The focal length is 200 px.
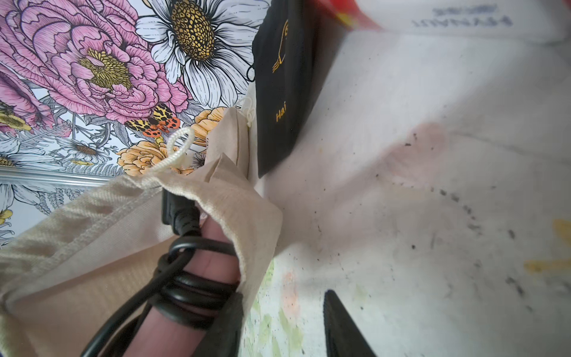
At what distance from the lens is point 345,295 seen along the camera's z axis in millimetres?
148

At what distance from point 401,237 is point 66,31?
623 mm

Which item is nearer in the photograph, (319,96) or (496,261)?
(496,261)

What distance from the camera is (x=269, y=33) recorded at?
12.68 inches

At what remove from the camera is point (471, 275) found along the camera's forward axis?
86mm

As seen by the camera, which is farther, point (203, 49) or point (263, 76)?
point (203, 49)

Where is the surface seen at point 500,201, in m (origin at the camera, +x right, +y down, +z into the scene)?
(0.088, 0.006, 0.080)

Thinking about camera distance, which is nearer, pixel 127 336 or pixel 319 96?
pixel 127 336

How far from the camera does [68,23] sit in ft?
1.216

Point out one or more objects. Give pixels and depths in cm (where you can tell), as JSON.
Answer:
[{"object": "pink hair dryer", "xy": [213, 262]}, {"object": "beige pouch", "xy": [93, 231], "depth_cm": 13.1}]

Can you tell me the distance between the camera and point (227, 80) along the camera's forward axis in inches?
19.42

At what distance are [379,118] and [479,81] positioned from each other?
51mm

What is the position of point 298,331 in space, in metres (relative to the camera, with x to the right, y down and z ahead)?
(0.018, 0.134, 0.198)

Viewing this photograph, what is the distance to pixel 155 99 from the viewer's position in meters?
0.518

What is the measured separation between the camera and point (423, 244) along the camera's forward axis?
0.104 meters

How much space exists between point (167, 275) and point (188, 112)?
55.1 centimetres

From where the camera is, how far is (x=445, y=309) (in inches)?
3.66
